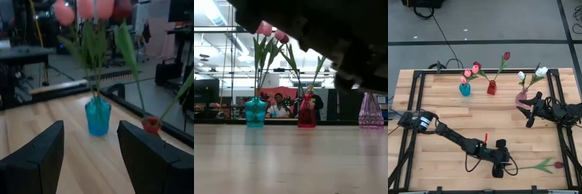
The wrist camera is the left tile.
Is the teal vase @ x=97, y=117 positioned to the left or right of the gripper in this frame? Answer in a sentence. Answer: Measured against the claw, the teal vase @ x=97, y=117 lies right.
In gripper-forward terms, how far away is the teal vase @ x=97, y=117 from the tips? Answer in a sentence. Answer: The gripper's remaining advance to be level with the teal vase @ x=97, y=117 is 12.3in.
